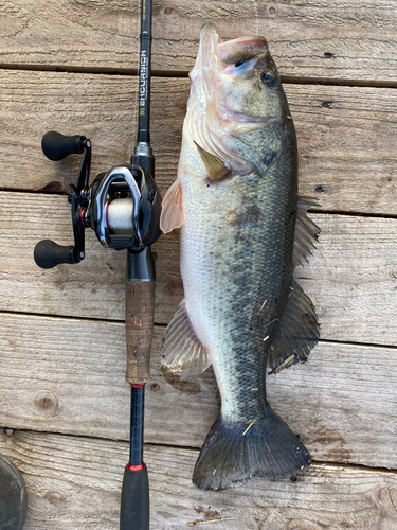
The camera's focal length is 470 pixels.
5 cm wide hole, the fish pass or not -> No.
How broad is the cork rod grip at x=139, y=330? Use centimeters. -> 2.4
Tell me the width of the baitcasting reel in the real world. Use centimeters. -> 11.6
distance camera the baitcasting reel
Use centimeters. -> 38.2
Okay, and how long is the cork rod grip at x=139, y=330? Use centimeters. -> 9.4
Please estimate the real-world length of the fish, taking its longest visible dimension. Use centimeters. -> 38.3
